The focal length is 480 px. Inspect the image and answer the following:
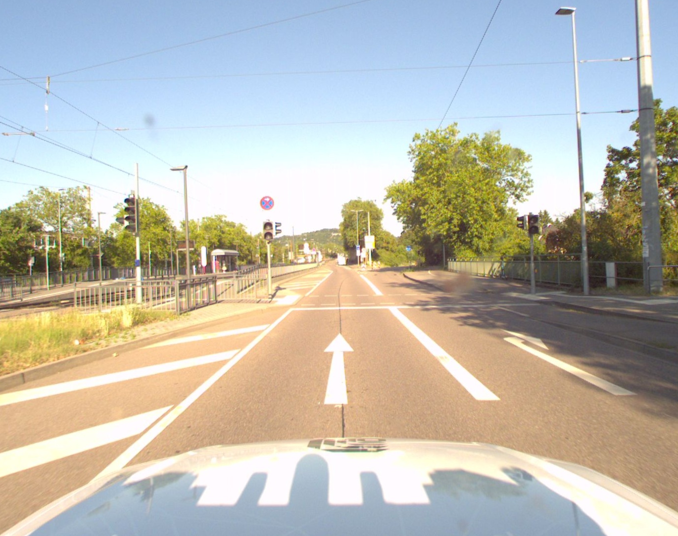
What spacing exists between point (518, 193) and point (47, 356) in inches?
1736

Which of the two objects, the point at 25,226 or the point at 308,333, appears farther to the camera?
the point at 25,226

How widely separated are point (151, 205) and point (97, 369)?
2788 inches

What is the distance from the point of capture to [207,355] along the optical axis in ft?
26.1

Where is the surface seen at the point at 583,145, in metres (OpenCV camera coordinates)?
(8.74, -4.31, 17.02)

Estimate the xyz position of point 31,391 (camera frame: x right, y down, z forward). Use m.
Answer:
(-3.74, 1.48, 5.89)

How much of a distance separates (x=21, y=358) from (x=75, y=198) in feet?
181

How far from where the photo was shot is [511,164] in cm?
4282

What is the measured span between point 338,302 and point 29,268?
1616 inches

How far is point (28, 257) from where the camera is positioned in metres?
47.1

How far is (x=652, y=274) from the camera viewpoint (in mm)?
14768

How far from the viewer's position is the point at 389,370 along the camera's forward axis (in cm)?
672

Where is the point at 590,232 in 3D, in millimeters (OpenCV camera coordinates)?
(10049, -1393, 19152)

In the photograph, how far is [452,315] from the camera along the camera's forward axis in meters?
12.9

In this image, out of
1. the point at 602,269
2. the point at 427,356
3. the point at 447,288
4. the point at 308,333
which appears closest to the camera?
the point at 427,356

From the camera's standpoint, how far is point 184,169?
15.7m

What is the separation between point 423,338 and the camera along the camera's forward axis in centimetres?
932

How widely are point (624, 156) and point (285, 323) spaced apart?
22.9 meters

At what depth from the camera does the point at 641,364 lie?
666 centimetres

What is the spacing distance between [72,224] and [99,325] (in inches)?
2121

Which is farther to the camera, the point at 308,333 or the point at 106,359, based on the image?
the point at 308,333

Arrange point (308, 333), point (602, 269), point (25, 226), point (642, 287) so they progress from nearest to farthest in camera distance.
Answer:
point (308, 333) < point (642, 287) < point (602, 269) < point (25, 226)

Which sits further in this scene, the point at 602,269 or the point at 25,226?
the point at 25,226
